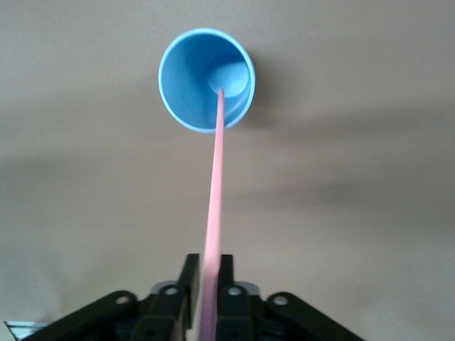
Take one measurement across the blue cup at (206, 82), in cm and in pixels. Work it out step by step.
Actual span: about 8.0 cm
Endpoints: (206, 28), (206, 132)
Span in the image = 132 - 28 = 104 px
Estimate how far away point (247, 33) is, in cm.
29.3
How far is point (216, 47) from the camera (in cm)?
26.5
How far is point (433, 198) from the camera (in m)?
0.329
